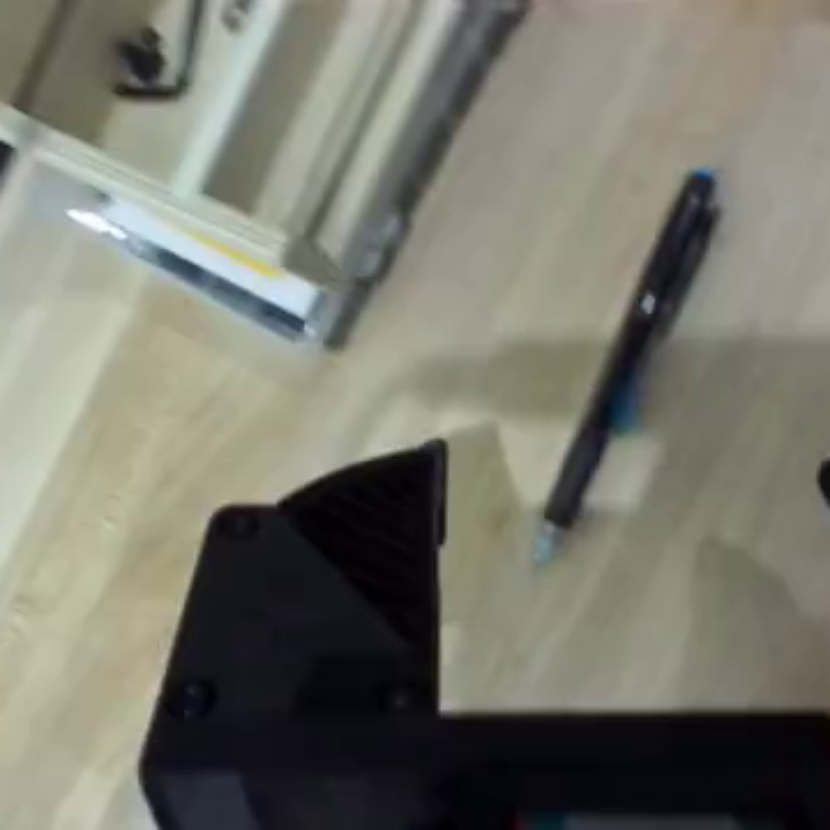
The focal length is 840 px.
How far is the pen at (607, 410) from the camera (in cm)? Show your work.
True span: about 14.2 cm
Endpoints: (541, 561), (713, 173)
Span in the image = sqrt((713 - 541)^2 + (561 - 173)^2) = 424 px
Depth = focal length * true span / span in the image = 840 * 14.2 / 424 = 28.1 cm
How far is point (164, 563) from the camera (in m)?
0.33
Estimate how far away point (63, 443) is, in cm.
34.2
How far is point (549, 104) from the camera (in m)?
0.30
